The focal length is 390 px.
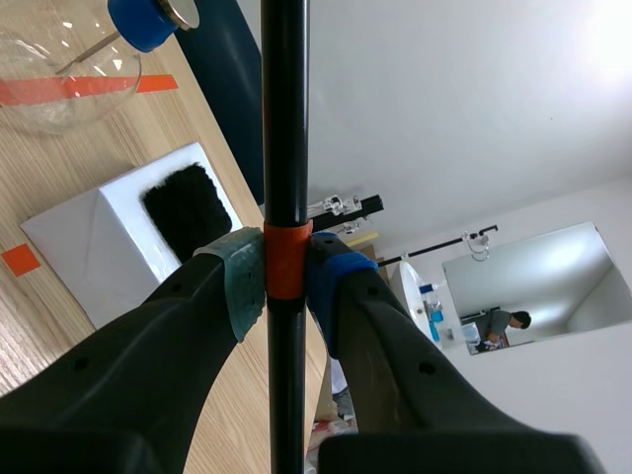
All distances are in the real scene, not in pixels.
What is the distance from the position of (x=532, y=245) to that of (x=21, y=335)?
8.419ft

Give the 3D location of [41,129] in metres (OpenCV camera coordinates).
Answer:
(-0.229, -0.086, 0.311)

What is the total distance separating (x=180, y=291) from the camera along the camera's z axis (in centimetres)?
8.7

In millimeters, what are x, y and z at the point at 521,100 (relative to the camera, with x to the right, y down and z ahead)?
(826, -558, 1585)

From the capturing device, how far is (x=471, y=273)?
2469mm

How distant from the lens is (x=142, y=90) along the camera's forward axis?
45.2 centimetres

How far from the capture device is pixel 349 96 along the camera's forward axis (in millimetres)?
1520

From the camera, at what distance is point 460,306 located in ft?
8.14

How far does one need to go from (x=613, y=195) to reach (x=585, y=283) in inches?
21.31

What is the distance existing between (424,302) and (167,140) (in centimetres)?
225.9

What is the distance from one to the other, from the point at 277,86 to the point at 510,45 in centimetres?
157.0

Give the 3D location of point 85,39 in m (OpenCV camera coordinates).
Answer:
(-0.168, -0.139, 0.270)

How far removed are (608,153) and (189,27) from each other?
2.28 m

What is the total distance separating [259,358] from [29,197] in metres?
0.33

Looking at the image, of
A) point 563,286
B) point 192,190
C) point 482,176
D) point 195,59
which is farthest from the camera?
point 563,286

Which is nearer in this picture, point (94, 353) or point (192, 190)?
point (94, 353)

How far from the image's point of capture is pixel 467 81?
1.49m

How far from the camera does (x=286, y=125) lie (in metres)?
0.10

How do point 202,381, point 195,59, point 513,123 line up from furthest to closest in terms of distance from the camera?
1. point 513,123
2. point 195,59
3. point 202,381

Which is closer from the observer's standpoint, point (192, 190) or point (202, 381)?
point (202, 381)

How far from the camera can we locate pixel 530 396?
6.957 feet

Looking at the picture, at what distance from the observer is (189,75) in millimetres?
560

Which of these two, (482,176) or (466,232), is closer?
(482,176)
